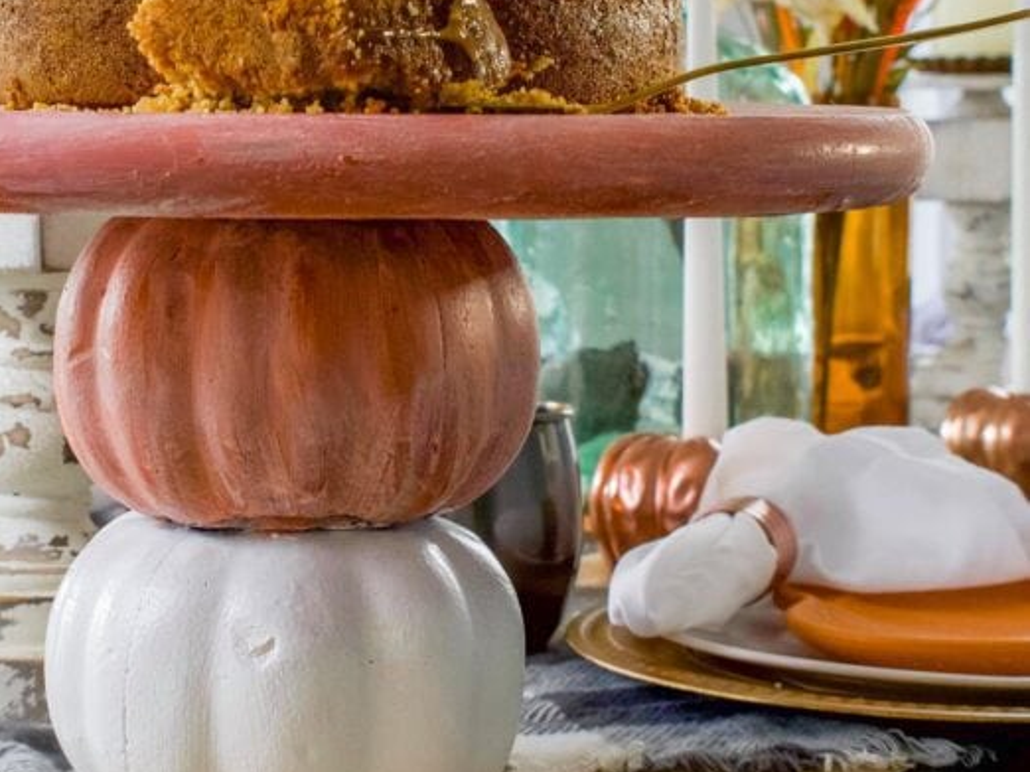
Q: Depth estimate for the copper painted pumpkin near (294, 368), please. Measure in meters.
A: 1.179 m.
Q: What is the depth value of the white painted pumpkin near (285, 684) (meters)?
A: 1.170 m.
Q: Report the longest visible dimension of the copper painted pumpkin near (294, 368). Measure in meters.
A: 0.153 m.
Q: Depth-wise, which is further back, the distressed white candlestick holder near (18, 478) or the stacked pumpkin cake stand near (302, 415)?
A: The distressed white candlestick holder.
